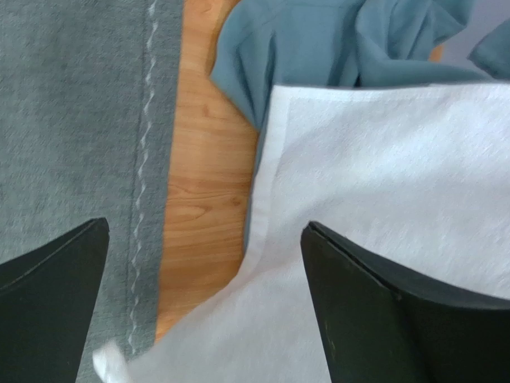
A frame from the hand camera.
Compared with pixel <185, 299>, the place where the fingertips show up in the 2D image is higher.
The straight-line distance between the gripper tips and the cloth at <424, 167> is 18.9cm.
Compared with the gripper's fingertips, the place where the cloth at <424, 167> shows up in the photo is higher.
